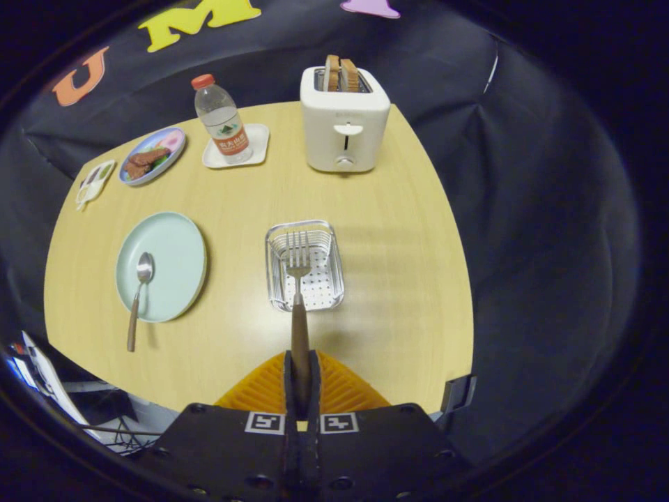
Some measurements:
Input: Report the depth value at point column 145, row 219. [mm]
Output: 292 mm
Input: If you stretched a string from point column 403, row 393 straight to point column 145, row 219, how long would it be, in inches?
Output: 21.3 in
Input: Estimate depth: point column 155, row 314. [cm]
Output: 26.2 cm
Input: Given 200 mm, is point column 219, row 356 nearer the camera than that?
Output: no
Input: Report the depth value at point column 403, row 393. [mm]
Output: 255 mm
